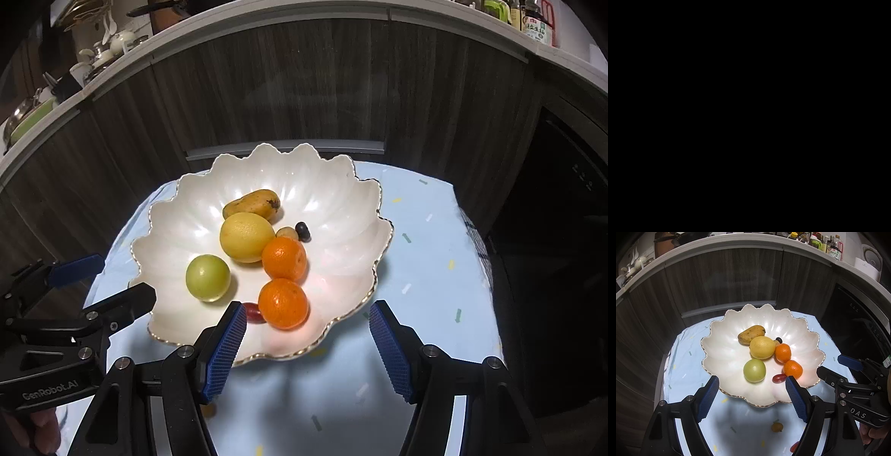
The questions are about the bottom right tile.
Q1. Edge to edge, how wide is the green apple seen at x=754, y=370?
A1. ~1.8 inches

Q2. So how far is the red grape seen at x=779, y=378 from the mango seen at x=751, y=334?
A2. ~5.0 inches

